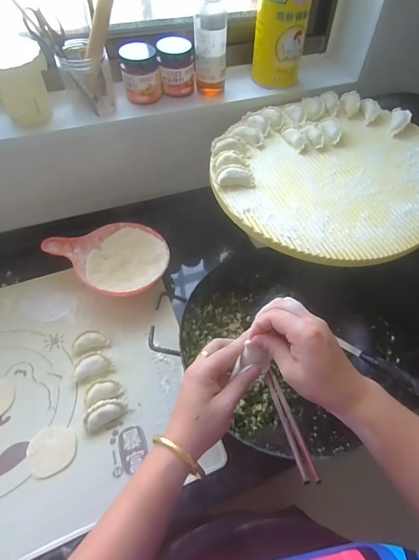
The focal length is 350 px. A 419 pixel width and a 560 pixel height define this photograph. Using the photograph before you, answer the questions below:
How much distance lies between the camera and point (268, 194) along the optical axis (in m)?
0.55

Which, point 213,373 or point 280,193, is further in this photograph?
point 280,193

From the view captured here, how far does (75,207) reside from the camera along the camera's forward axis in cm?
83.7

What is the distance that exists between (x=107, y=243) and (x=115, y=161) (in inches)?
10.74

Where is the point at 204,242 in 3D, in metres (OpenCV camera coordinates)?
(-0.011, -0.116, 1.054)

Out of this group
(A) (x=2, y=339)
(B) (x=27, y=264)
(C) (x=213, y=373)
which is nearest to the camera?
(C) (x=213, y=373)

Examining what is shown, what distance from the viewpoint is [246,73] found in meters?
0.71

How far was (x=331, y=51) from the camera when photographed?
0.76 m

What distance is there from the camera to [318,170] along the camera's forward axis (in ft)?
1.89

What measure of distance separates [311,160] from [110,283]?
437 millimetres

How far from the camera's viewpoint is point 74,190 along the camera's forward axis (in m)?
0.82

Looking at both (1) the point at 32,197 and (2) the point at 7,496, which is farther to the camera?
(1) the point at 32,197

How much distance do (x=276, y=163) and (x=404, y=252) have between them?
25.7 centimetres

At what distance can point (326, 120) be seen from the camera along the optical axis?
24.05 inches

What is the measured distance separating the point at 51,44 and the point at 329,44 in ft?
1.93

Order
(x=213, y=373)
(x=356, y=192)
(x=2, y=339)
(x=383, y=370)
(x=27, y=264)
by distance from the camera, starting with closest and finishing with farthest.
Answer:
(x=213, y=373), (x=383, y=370), (x=356, y=192), (x=2, y=339), (x=27, y=264)

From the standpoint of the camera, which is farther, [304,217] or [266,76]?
[266,76]

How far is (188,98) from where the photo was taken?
681 millimetres

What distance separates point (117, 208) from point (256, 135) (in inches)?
17.14

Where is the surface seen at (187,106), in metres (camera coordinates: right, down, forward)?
(-0.044, -0.352, 0.684)

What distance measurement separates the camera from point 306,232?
503 millimetres

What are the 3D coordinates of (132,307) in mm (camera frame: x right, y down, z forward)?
(-142, 51, 664)

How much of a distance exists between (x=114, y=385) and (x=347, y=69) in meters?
0.81
